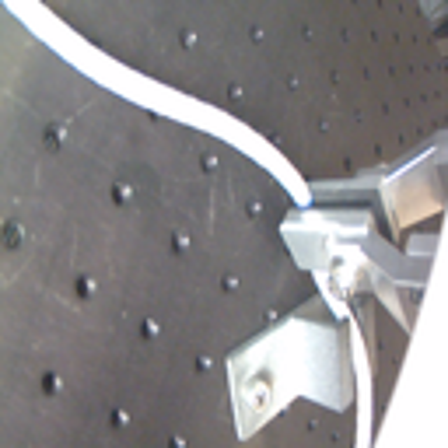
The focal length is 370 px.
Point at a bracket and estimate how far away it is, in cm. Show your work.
Position in the image: (292, 376)
Opposite edges: (228, 383), (349, 347)
Apparent span = sqrt((349 - 228)^2 + (383 - 347)^2) = 126 px
Real span: about 4.8 cm
Distance = focal length * real span / apparent span = 370 * 4.8 / 126 = 14.1 cm
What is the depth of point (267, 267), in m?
0.15
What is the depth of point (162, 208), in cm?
12.1
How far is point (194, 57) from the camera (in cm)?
12.8
